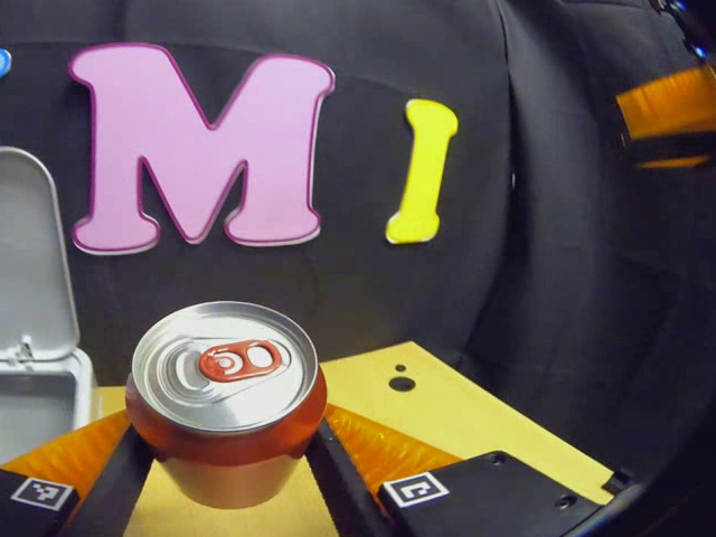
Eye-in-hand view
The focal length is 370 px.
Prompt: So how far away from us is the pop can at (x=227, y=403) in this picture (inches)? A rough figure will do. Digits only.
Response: 3

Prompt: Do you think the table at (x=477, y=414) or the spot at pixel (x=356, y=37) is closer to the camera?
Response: spot at pixel (x=356, y=37)

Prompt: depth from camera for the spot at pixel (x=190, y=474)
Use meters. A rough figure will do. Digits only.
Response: 0.10

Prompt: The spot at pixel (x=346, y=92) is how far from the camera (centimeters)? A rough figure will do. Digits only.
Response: 51

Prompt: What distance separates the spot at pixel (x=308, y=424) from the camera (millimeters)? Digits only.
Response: 106

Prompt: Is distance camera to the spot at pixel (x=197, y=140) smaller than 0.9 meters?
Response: Yes

